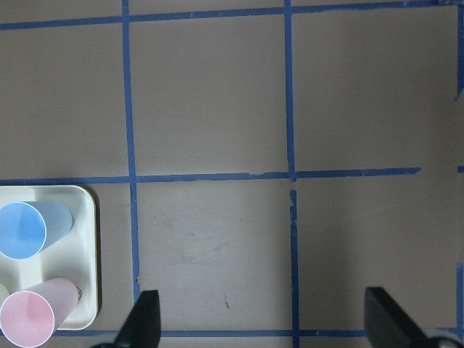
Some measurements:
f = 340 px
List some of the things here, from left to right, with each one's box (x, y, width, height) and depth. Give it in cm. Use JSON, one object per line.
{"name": "white tray", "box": [0, 186, 99, 144], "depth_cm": 51.2}
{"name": "blue plastic cup", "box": [0, 202, 72, 58], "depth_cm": 45.4}
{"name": "pink plastic cup", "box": [0, 278, 79, 70], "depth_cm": 46.4}

